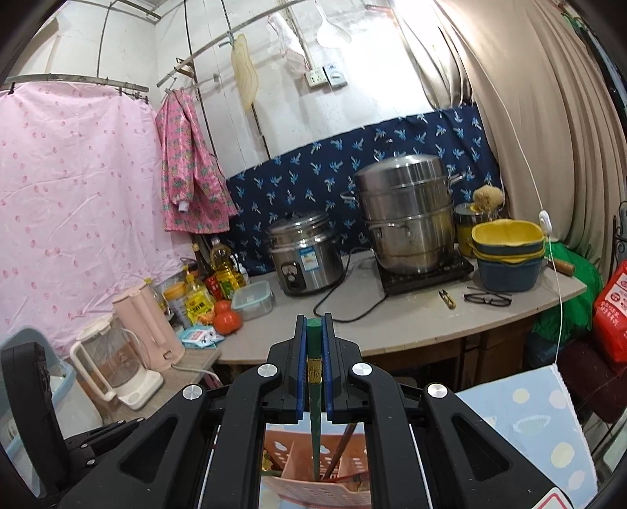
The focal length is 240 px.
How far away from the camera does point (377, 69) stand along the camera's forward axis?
82.0 cm

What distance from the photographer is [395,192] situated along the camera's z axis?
0.57 meters

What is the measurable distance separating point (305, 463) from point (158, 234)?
40.29 inches

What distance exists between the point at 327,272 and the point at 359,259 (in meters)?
0.26

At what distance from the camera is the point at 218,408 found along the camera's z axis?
0.215 ft

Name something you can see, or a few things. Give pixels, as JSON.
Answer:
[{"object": "pink perforated utensil basket", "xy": [309, 466]}]

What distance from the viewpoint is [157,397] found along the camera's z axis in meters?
0.44

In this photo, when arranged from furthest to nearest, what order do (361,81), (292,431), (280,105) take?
(280,105), (361,81), (292,431)

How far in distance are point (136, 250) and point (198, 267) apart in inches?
11.25

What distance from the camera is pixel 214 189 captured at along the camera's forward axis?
94.6cm

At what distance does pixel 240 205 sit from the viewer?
1.07 meters

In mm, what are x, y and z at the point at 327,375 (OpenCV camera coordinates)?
(4, 39, 79)

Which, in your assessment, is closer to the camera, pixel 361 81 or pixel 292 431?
pixel 292 431

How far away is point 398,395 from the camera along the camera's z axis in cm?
6.5

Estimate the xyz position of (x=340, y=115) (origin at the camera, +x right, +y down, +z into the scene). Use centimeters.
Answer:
(11.4, -66.4, 94.2)

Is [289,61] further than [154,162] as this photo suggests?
No

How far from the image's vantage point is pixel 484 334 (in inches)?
22.21

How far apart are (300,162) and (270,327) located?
2.156ft
